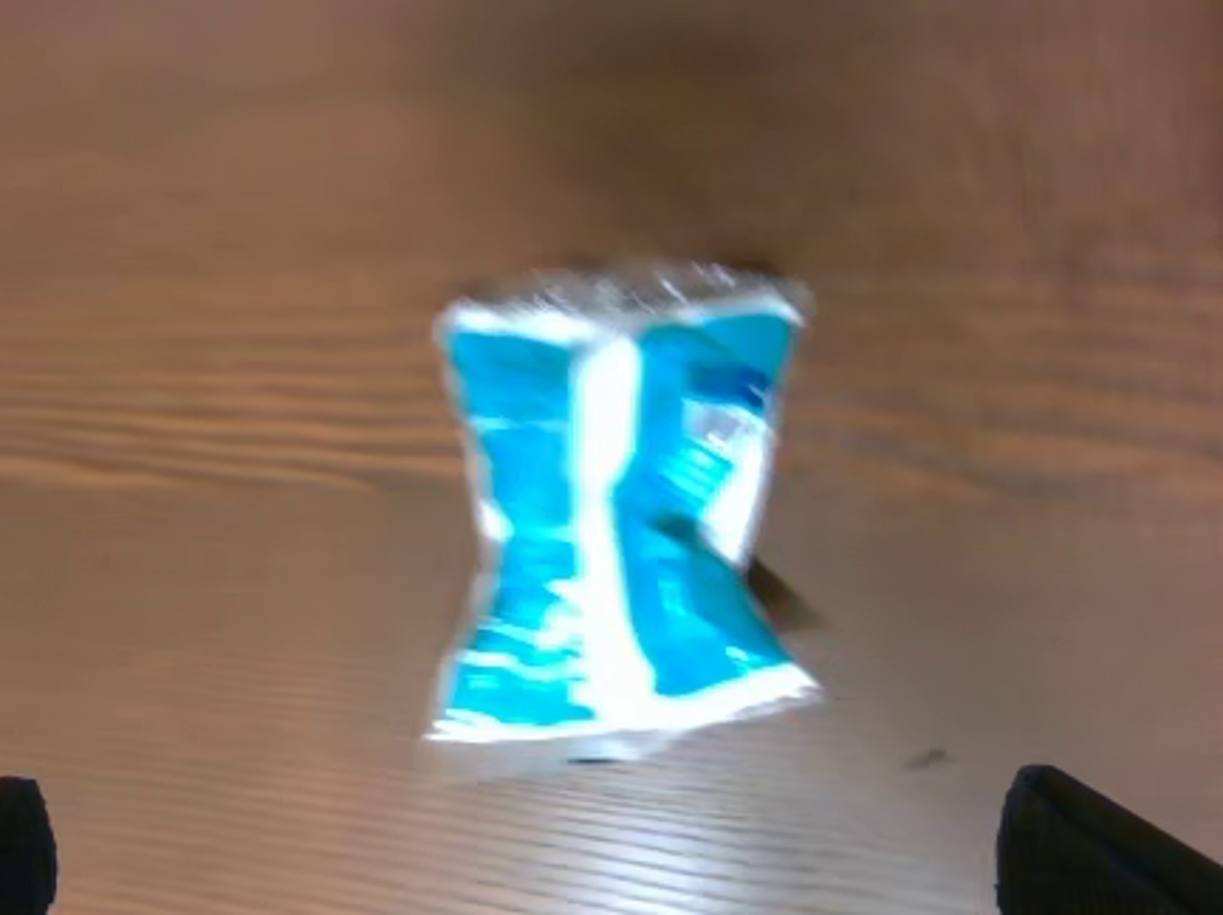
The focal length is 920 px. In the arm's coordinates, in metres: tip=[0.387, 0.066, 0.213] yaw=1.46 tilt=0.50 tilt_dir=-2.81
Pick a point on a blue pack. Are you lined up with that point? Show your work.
Blue pack: at (619, 368)
Going straight down, the gripper lands at: (622, 614)
Error right in the picture: about -0.001 m
Error up in the picture: about 0.076 m
Picture right, in the arm's axes = (cos(yaw), sin(yaw)) = (cos(1.46), sin(1.46)) = (0.111, 0.994)
Picture up, in the arm's axes = (-sin(yaw), cos(yaw)) = (-0.994, 0.111)
Move = error right * picture right + error up * picture up = -0.001 * (0.111, 0.994) + 0.076 * (-0.994, 0.111) = (-0.076, 0.007) m
Target = tip + move = (0.387, 0.066) + (-0.076, 0.007) = (0.311, 0.073) m
Length of the move = sqrt((-0.076)^2 + 0.007^2) = 0.076 m
Lined up (within 0.02 m)? 0.076 >= 0.02, so no
